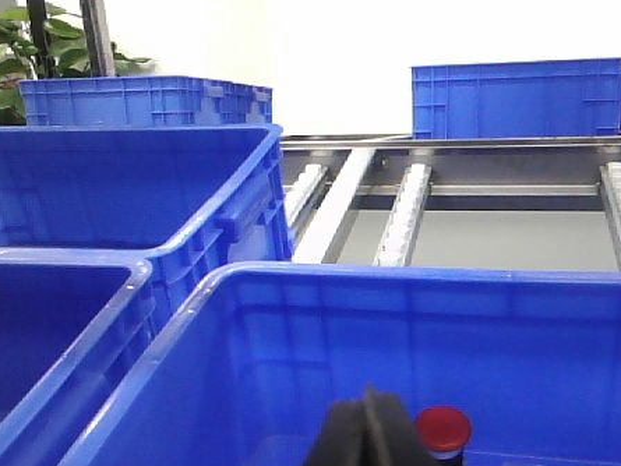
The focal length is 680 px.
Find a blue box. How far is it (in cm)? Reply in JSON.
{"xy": [137, 99], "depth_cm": 154.9}
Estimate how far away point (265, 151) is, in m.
0.707
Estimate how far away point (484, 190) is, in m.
1.075
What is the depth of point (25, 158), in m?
0.862
